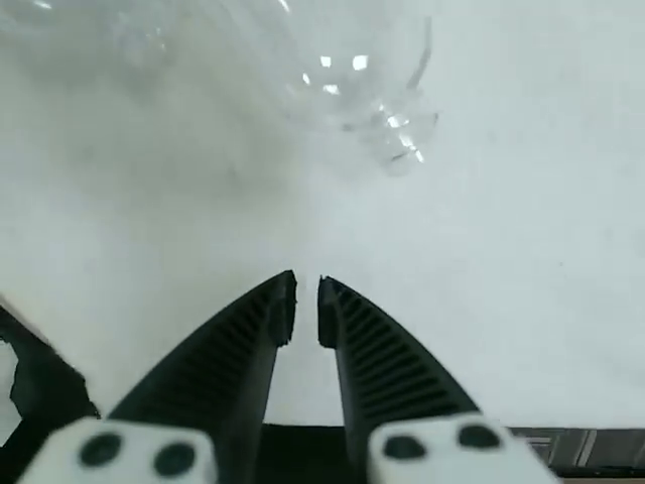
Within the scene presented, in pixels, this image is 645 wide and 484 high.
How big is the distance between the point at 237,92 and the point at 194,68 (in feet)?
0.05

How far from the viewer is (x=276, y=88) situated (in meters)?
0.16

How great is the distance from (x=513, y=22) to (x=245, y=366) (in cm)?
13.6

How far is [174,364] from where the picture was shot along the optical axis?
9.7 centimetres

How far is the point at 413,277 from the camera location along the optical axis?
0.19m

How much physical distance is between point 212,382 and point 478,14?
0.14 metres

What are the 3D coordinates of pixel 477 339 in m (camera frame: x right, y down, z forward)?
(0.066, 0.044, 0.208)

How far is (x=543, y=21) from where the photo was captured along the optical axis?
0.15 meters

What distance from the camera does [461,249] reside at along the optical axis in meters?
0.19

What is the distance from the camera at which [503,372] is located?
216 millimetres

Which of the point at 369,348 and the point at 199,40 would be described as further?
the point at 199,40

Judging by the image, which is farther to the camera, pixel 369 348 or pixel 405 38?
pixel 405 38

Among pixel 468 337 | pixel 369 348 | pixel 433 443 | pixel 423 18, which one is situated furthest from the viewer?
pixel 468 337

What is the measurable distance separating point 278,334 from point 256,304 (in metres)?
0.01

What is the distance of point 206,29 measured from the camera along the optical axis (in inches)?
5.98

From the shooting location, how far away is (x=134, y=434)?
0.246ft

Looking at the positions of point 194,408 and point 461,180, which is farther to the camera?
point 461,180

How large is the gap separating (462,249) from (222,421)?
13.1 cm

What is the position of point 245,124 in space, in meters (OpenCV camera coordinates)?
(-0.031, -0.043, 0.166)

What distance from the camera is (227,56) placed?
156 millimetres

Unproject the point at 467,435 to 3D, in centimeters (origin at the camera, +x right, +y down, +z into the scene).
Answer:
(2.4, 3.4, 8.0)

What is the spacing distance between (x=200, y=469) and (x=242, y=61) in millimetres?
130

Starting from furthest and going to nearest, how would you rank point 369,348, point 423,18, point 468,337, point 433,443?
point 468,337 > point 423,18 > point 369,348 > point 433,443
